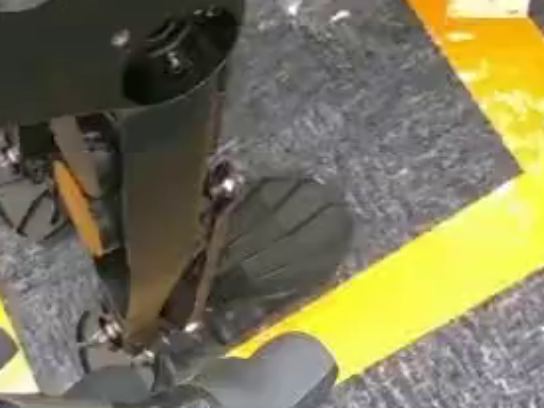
Euclidean the surface at column 268, row 70–the surface at column 521, row 141:
19.7 cm
sensor-to-surface at column 119, row 50 distance:
28.2 cm
the surface at column 119, row 50 to the surface at column 394, row 234 dist:
40.5 cm
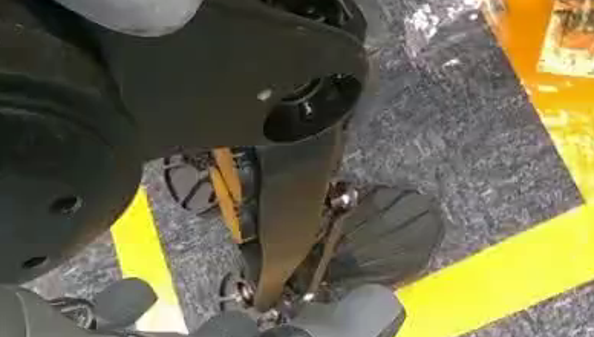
Euclidean the surface at column 450, row 22–the surface at column 516, row 278:
25.7 cm
sensor-to-surface at column 450, row 22 distance:
68.4 cm
the surface at column 567, row 190 to the surface at column 186, row 215 dist:
39.3 cm
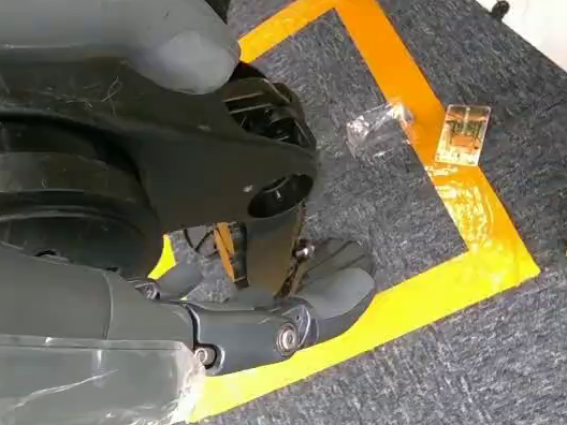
Euclidean the surface at column 505, row 316–the surface at column 529, row 398:
9.4 cm
sensor-to-surface at column 282, row 140 distance:
28.7 cm
the surface at column 218, row 136 to the surface at column 282, row 140 dist:
6.3 cm
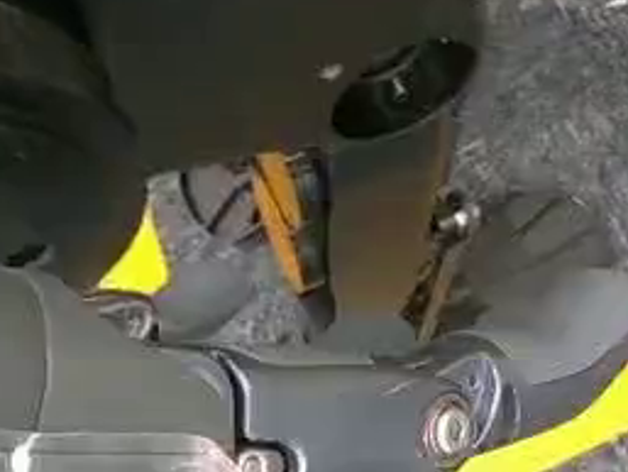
Euclidean the surface at column 98, row 177–the surface at column 206, row 6:
5.9 cm
sensor-to-surface at column 206, row 6 distance:
23.5 cm
the surface at column 370, row 99 to the surface at column 516, row 62 dist:
39.2 cm
